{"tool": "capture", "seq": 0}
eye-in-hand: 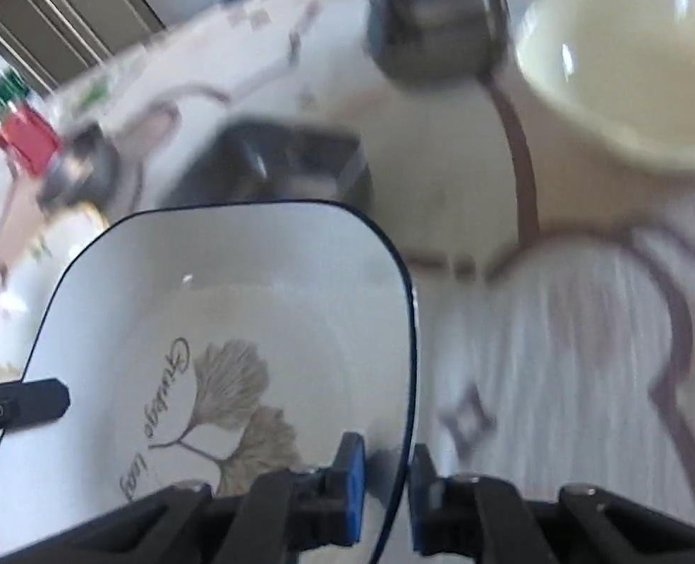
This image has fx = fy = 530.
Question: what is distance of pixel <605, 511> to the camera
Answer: about 73mm

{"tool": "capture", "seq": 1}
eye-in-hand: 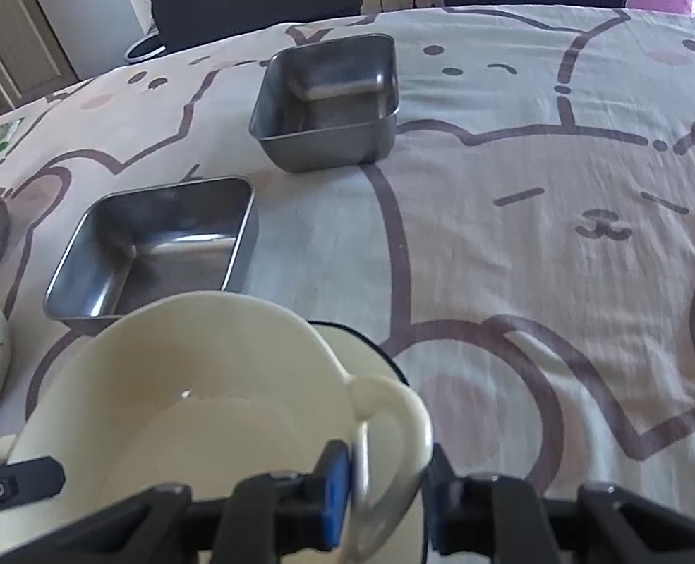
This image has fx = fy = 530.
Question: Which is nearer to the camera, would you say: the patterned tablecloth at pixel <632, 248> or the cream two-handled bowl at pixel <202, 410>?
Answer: the cream two-handled bowl

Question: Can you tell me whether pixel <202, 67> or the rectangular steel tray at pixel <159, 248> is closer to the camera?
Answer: the rectangular steel tray at pixel <159, 248>

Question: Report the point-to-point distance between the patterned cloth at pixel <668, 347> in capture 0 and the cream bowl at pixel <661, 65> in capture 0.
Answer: about 219mm

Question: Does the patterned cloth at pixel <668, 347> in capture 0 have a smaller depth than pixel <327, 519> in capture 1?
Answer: no

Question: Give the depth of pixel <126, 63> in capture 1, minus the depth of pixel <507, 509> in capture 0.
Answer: 2009mm

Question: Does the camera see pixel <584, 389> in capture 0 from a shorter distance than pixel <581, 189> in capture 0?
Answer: yes

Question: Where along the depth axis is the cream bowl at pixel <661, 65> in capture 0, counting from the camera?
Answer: about 303mm

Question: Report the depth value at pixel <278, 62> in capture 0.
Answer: about 473mm

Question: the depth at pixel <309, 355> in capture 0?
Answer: about 177mm

